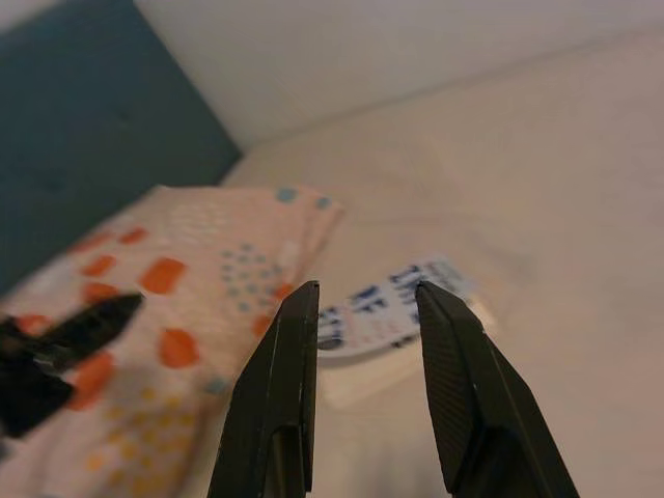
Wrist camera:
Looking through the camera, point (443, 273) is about 50 cm away.
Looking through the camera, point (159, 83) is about 89 cm away.
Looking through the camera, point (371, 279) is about 56 cm away.
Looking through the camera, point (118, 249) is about 59 cm away.
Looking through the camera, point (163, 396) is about 46 cm away.
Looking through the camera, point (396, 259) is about 57 cm away.
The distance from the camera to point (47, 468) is 40 cm.
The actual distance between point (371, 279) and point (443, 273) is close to 10 cm.
